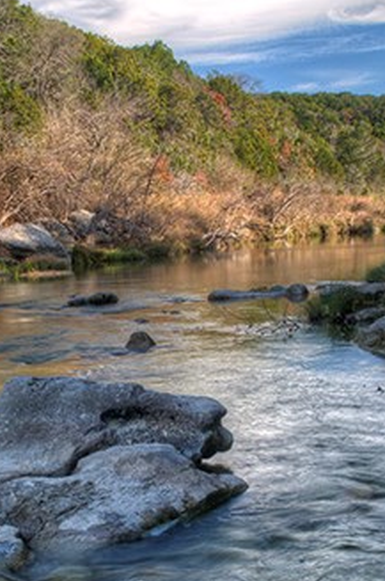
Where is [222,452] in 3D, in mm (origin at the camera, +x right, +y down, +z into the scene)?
(214, 1128, 5925)

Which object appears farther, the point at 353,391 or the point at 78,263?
the point at 78,263

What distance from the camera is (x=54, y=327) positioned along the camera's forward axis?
13807 millimetres

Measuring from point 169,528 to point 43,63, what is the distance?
47.3 m

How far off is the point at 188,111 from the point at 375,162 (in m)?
22.8

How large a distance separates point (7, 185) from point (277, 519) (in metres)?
27.5

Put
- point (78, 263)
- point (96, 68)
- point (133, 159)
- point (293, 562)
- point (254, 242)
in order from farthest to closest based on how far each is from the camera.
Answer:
1. point (96, 68)
2. point (254, 242)
3. point (133, 159)
4. point (78, 263)
5. point (293, 562)

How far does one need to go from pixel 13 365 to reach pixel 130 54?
2185 inches

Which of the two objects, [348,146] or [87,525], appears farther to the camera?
[348,146]

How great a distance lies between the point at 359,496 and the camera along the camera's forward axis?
489 centimetres

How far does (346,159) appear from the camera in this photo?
76974 millimetres

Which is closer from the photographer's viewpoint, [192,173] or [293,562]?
[293,562]

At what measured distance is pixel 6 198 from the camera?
29910 millimetres

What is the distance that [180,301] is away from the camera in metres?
17.2

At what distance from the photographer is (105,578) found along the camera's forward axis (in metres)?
3.79

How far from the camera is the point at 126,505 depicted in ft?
14.6

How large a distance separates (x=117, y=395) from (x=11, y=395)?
0.73m

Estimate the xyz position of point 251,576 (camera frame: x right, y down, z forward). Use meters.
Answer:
(0.27, 1.29, 3.78)

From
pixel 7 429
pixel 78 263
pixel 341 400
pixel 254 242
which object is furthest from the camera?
pixel 254 242

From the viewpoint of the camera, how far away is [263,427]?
6.71 metres

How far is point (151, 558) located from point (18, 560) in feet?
2.13

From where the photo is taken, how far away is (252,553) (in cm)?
406

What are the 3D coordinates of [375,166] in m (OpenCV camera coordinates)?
(14.99, -10.01, 74.25)
